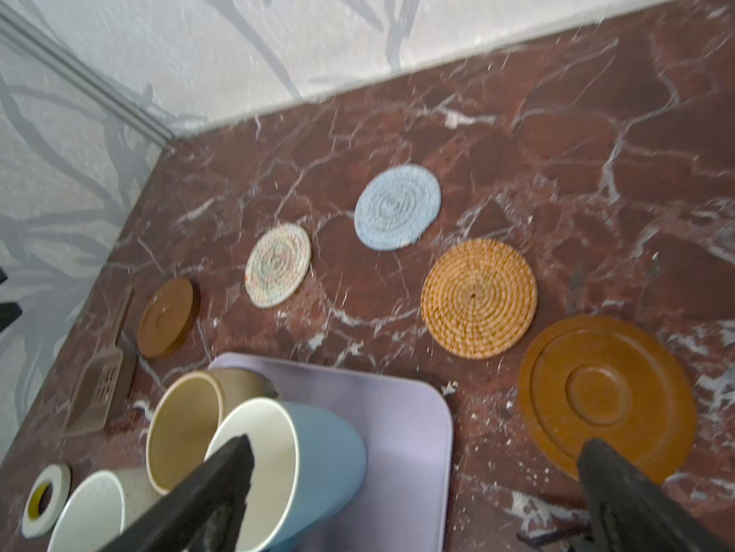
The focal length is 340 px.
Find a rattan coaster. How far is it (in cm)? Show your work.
Pixel: (480, 289)
Endpoints: (426, 325), (531, 272)
Apparent size = √((531 − 426)² + (325 − 272)²) = 118 px
Real size ≈ 10.5 cm
Depth = focal length × real size / apparent size = 340 × 10.5 / 118 = 30.3 cm
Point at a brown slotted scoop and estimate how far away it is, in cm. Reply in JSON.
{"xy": [104, 382], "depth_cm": 48.9}
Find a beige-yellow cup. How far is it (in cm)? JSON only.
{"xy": [203, 394], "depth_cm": 30.6}
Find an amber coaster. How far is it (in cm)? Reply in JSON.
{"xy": [602, 382], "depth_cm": 24.3}
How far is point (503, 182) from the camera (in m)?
0.348
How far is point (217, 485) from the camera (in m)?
0.078
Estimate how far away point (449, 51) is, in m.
0.488
